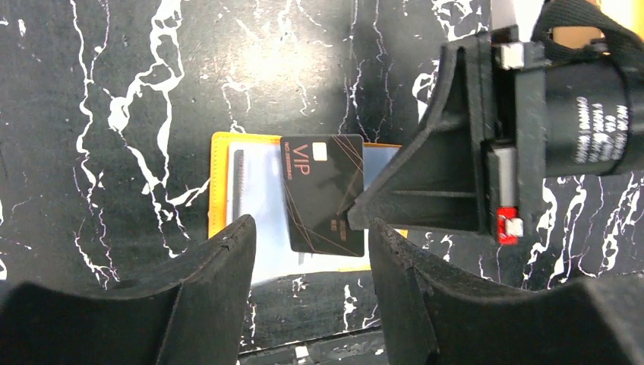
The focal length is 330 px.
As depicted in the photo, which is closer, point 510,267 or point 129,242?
point 129,242

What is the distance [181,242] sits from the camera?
0.227 m

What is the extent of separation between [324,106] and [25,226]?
8.09 inches

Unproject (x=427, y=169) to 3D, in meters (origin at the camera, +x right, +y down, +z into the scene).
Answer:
(0.061, -0.009, 0.180)

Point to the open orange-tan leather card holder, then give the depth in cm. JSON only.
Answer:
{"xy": [218, 182], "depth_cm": 22.7}

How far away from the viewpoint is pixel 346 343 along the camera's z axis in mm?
285

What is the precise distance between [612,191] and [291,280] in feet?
1.172

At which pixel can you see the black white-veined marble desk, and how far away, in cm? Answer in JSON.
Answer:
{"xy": [114, 114], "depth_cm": 20.1}

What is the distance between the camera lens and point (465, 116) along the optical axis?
0.158m

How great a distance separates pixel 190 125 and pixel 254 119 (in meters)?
0.042

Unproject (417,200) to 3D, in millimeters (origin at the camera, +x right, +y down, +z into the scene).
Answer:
(59, 9, 190)

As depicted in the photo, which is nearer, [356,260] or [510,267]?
[356,260]

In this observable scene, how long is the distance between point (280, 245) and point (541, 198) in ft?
0.552

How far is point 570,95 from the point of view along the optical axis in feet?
0.464

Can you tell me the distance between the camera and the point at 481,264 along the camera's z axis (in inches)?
12.32

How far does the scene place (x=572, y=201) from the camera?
334 mm

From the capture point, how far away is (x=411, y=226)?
7.74 inches

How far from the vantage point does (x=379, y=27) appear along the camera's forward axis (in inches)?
9.43
